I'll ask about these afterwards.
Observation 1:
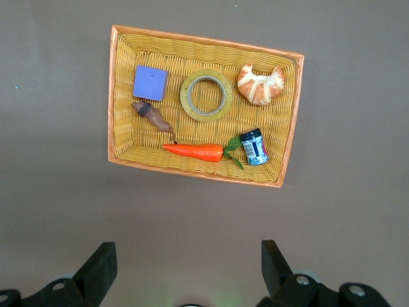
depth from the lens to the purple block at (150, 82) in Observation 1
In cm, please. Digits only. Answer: 51
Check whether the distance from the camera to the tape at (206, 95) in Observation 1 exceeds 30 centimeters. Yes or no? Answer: Yes.
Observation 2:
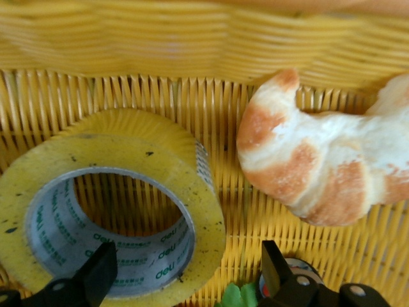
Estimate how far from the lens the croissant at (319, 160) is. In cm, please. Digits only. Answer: 12
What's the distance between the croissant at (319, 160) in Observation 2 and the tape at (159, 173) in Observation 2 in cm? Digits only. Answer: 8
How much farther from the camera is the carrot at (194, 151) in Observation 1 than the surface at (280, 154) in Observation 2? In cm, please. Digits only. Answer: 45
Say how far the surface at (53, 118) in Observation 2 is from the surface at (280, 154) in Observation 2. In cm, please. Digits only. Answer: 13
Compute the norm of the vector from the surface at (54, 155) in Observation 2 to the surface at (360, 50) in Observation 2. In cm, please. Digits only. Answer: 13
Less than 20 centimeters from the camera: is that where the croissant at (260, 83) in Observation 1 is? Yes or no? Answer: No.
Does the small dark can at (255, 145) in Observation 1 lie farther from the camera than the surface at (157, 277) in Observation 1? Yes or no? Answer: No.
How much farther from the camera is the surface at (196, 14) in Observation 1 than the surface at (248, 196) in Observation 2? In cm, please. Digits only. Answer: 37
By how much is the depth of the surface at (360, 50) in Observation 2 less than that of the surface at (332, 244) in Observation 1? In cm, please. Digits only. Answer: 54
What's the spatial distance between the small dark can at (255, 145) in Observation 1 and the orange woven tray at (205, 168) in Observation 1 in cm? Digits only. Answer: 12
